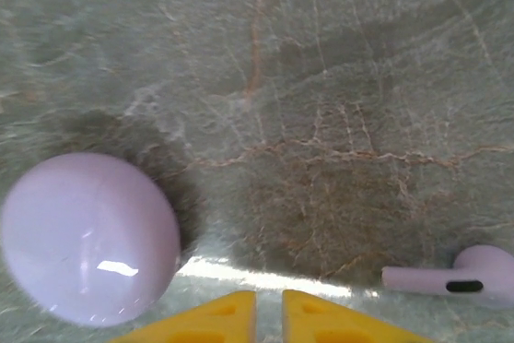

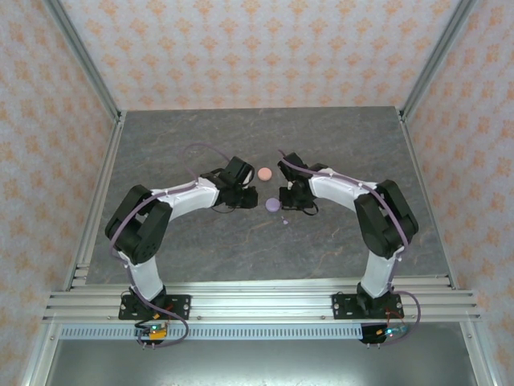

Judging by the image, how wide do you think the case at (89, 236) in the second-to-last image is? Around 1.9 inches
